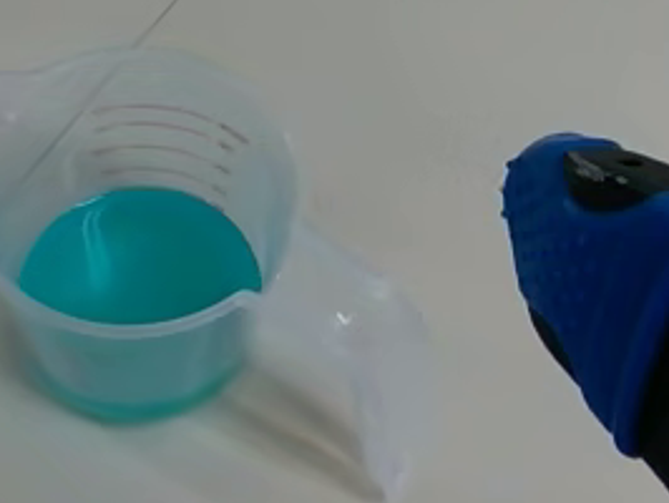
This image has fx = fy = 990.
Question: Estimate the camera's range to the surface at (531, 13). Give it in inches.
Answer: 17.9 in.

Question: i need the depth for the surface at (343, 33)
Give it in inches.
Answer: 17.2 in.

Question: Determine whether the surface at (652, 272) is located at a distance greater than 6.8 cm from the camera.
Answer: Yes.

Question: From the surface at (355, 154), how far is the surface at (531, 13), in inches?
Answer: 4.6 in.

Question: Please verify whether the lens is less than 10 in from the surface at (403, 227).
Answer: No.

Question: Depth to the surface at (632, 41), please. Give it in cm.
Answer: 45.1 cm.

